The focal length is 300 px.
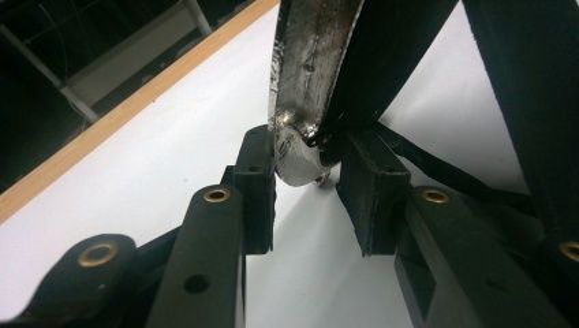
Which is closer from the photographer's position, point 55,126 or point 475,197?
point 475,197

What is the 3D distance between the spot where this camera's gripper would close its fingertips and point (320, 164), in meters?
0.009

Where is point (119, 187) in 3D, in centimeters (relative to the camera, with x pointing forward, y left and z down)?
(22.9, 13.2, 1.8)

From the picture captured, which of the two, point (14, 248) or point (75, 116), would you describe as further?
point (75, 116)

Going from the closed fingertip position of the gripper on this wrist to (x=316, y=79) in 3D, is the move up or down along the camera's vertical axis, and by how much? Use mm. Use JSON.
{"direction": "up", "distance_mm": 19}

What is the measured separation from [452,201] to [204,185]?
0.162 metres

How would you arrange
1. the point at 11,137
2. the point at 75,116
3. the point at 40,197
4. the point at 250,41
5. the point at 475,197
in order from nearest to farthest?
the point at 475,197
the point at 40,197
the point at 250,41
the point at 11,137
the point at 75,116

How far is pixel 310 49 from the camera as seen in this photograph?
0.079 m

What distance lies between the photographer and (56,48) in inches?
53.57

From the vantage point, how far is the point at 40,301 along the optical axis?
0.049 meters

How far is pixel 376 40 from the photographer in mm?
80

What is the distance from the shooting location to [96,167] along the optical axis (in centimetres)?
25.7

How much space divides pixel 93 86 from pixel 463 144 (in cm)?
168.1

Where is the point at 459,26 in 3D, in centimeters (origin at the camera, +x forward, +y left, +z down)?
(23.0, -13.3, -10.8)

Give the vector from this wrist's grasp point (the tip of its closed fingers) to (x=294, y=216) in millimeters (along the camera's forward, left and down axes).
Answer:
(56, 2, 34)

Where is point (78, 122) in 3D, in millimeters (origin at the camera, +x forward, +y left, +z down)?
(1502, 1078, -214)

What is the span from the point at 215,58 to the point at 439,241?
0.318 meters

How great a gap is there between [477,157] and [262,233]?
12.7 cm

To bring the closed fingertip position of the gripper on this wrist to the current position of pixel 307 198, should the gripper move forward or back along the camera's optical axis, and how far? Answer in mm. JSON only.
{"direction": "forward", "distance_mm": 61}

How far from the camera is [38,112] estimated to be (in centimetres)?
135.8

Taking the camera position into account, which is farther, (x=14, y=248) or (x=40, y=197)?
(x=40, y=197)

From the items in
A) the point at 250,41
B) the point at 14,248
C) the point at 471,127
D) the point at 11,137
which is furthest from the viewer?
the point at 11,137

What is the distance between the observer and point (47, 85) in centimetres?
134.8

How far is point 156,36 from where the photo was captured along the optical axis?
5.186ft

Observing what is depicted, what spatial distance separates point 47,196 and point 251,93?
19.7 cm

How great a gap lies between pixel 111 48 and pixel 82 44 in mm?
127

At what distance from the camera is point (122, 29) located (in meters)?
1.586
